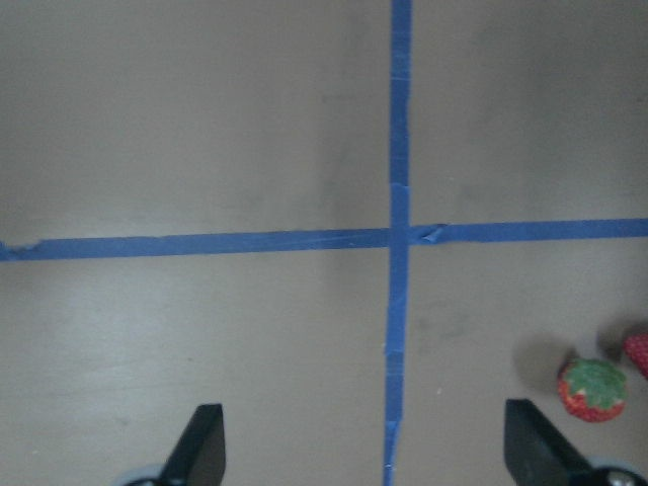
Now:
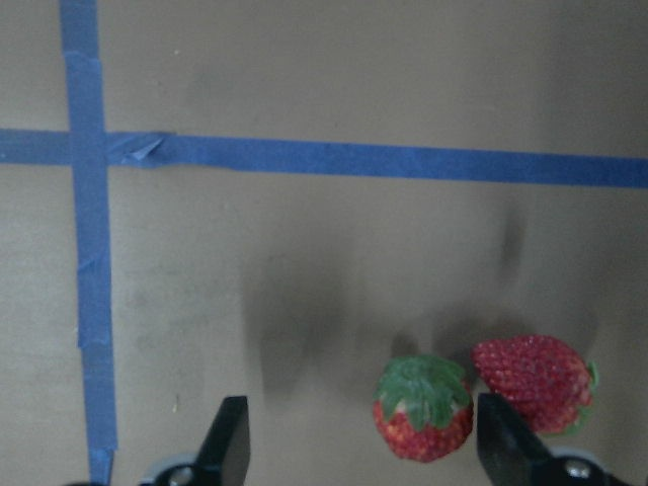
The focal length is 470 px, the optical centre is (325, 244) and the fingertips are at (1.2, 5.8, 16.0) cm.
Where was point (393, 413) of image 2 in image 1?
[575, 393]
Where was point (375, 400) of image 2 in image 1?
[563, 380]
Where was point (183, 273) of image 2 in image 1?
[449, 306]
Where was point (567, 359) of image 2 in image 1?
out of view
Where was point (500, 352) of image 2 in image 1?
[645, 342]
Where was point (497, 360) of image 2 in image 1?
[644, 347]
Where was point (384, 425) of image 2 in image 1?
[566, 396]
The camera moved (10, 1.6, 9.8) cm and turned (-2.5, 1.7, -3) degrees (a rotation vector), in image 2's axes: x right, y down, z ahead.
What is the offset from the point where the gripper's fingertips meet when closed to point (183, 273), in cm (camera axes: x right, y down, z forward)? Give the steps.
Same point in image 1: (449, 306)
Lens distortion: small
With the camera's turn undone = (449, 306) rotated by (2.5, -1.7, 3) degrees = (431, 291)
Parallax in x = 431 - 183 = 248 px
Pixels from centre = 431 - 325 = 106 px
Depth = (focal length × move right - pixels from centre × move ahead) / parallax = (470 × 10 - 106 × 9.8) / 248 = (4700 - 1038.8) / 248 = 3661.2 / 248 = 14.8 cm
Right of the camera = (x - centre x) × depth / focal length = (183 - 325) × 14.8 / 470 = -4.5 cm
Down from the camera = (y - centre y) × depth / focal length = (273 - 244) × 14.8 / 470 = 0.9 cm
Offset = (right, down, depth) - fingertips = (-4.5, 0.9, 14.8) - (1.2, 5.8, 16.0) = (-5.7, -4.9, -1.2) cm
Would the fingertips close on that exact spot? no
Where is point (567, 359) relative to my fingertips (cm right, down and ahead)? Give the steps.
Same point in image 1: out of view, so can't triangulate
Depth by eye ≈ 14.6 cm
Right of the camera = (x - centre x) × depth / focal length = (567 - 325) × 14.6 / 470 = 7.5 cm
Down from the camera = (y - centre y) × depth / focal length = (359 - 244) × 14.6 / 470 = 3.6 cm
Offset = (right, down, depth) - fingertips = (7.5, 3.6, 14.6) - (1.2, 5.8, 16.0) = (6.3, -2.2, -1.4) cm
Would the fingertips close on that exact spot? no
